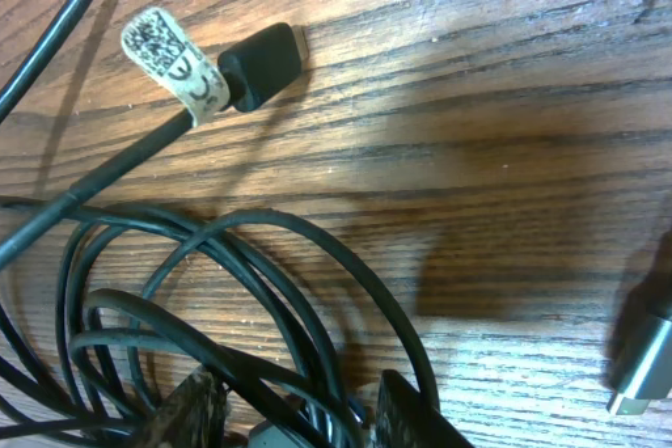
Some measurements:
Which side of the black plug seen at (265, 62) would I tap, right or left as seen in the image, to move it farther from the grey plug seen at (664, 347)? right
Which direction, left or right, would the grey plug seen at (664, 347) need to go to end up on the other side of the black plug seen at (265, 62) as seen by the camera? left
